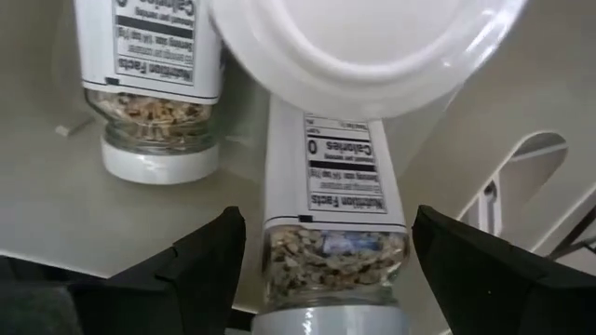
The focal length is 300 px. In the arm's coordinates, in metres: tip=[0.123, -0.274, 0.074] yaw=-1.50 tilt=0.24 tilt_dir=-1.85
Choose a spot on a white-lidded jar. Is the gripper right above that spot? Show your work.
White-lidded jar: pixel (336, 205)
Going straight down, the gripper lands at: (328, 223)
Error right in the image ≈ -0.004 m
Error up in the image ≈ 0.019 m
Image right, in the arm's axes = (cos(yaw), sin(yaw)) = (cos(-1.50), sin(-1.50)) = (0.071, -0.997)
Image up, in the arm's axes = (-sin(yaw), cos(yaw)) = (0.997, 0.071)
Move = error right · image right + error up · image up = -0.004 · (0.071, -0.997) + 0.019 · (0.997, 0.071) = (0.019, 0.005) m
Target = tip + move = (0.123, -0.274) + (0.019, 0.005) = (0.142, -0.269) m
Length of the move = √(0.019² + 0.005²) = 0.01965 m
Lined up (within 0.02 m)? 0.01965 < 0.02, so yes
